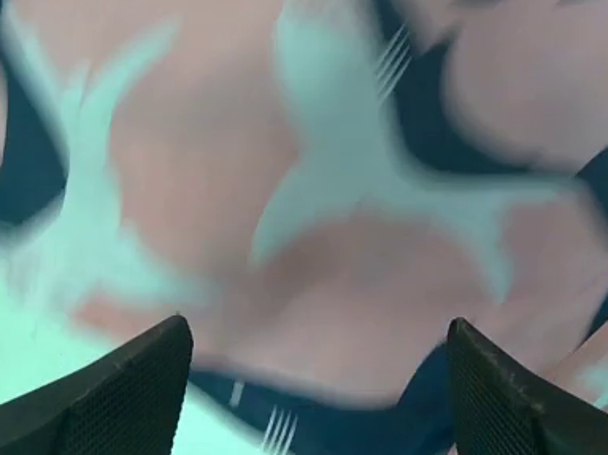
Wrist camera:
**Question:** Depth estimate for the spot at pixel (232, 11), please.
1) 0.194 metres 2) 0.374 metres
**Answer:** 1

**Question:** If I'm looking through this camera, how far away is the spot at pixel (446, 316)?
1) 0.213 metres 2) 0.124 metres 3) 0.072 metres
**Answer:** 1

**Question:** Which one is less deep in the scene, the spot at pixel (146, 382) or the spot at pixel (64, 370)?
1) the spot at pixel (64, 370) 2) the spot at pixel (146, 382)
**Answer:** 2

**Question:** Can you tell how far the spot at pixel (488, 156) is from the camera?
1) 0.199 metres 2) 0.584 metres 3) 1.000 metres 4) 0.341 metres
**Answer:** 1

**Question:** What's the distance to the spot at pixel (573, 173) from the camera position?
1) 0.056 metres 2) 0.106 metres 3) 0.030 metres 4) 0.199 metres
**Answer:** 4

